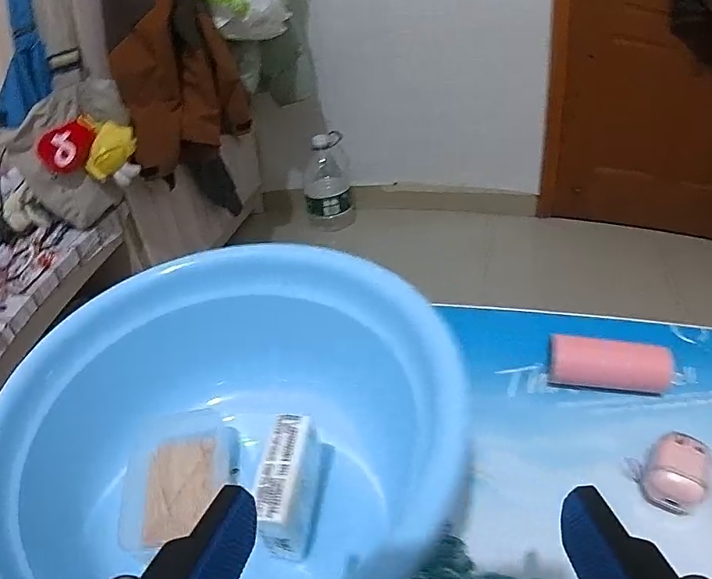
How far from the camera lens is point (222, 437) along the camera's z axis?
0.277 metres

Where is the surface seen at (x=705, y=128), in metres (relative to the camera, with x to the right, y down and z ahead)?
(1.090, -0.574, 1.178)

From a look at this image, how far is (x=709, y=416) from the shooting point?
25.5 cm

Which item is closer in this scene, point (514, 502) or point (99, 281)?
point (514, 502)

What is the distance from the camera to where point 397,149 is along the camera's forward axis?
1570mm

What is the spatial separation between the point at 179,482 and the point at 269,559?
0.240ft

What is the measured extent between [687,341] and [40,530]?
461mm

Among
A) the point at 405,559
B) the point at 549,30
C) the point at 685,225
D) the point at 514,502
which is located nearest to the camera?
the point at 405,559

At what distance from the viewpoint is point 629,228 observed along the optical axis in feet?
4.842

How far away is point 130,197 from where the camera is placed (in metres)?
1.017

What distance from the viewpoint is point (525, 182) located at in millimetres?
1523

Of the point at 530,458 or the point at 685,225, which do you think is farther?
the point at 685,225

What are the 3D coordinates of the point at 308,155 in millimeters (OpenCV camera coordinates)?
(-173, -477, 1653)

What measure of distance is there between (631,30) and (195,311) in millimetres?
1445

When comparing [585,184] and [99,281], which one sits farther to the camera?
[585,184]

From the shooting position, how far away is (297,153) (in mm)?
1655

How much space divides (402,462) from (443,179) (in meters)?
1.483

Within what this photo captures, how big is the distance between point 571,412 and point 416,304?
138mm

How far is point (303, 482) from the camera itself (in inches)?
8.59

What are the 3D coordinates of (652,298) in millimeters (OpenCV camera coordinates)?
(837, 2, 1174)

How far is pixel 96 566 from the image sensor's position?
20.6cm

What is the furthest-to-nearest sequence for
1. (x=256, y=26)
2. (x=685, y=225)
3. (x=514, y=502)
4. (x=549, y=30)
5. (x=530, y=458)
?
(x=685, y=225)
(x=549, y=30)
(x=256, y=26)
(x=530, y=458)
(x=514, y=502)

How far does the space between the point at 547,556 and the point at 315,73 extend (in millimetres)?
1537
